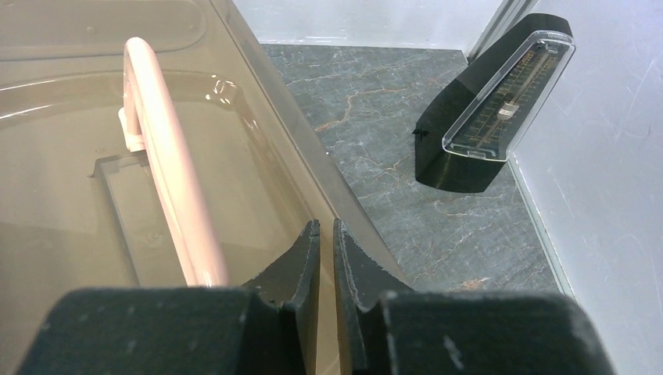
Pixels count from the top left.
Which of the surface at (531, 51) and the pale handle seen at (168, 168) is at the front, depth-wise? I'd say the pale handle seen at (168, 168).
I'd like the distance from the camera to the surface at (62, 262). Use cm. It's roughly 18.9 cm from the lens.
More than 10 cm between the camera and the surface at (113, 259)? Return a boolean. True
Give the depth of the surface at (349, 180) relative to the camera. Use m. About 0.400 m.
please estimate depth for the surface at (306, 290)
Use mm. It's about 76 mm away.
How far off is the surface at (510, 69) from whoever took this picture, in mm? The surface at (510, 69) sits about 289 mm away.
